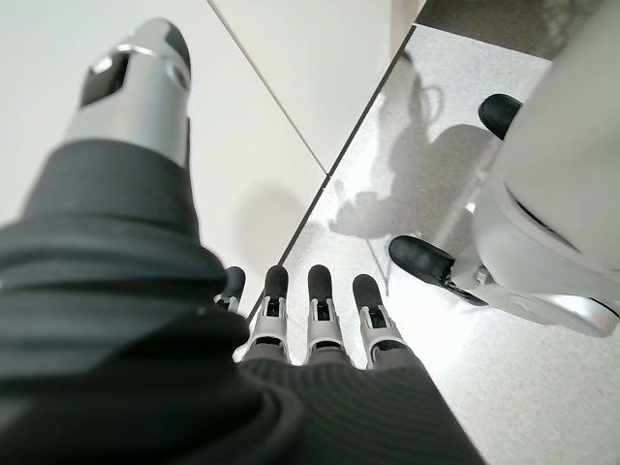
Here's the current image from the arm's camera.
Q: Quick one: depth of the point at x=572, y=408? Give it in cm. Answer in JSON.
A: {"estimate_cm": 50.2}
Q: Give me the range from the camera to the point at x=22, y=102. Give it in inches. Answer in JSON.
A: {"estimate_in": 6.5}
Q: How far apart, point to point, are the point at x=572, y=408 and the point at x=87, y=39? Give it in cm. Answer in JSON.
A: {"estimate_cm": 77.1}
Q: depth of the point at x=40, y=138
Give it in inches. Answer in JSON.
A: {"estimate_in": 7.0}
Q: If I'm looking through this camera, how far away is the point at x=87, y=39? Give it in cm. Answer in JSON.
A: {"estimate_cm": 17.6}
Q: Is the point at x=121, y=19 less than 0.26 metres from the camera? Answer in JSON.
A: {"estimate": true}
